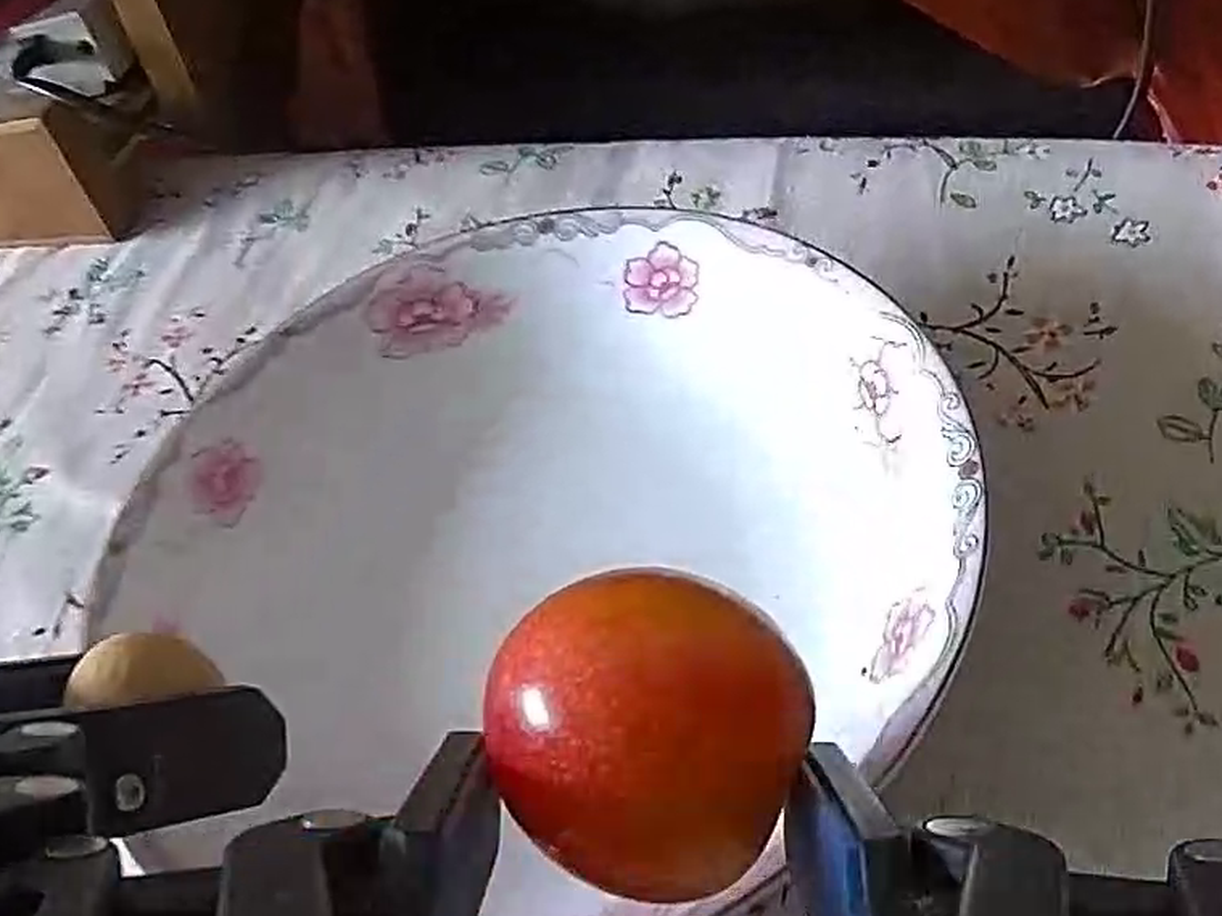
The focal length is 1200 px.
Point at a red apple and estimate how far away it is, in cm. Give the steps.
Location: (646, 710)
Endpoints: (495, 660), (784, 798)
Size in the image = sqrt((784 - 495)^2 + (798 - 660)^2) = 320 px
Physical size ≈ 3.6 cm
Distance from the camera = focal length * physical size / size in the image = 1200 * 3.6 / 320 = 13.5 cm
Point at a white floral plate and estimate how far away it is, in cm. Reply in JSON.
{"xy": [530, 406], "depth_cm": 27.9}
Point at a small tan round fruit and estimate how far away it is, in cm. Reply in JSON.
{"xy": [127, 667], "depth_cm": 18.1}
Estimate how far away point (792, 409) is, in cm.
25.3
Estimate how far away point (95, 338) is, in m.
0.36
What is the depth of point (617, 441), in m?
0.27
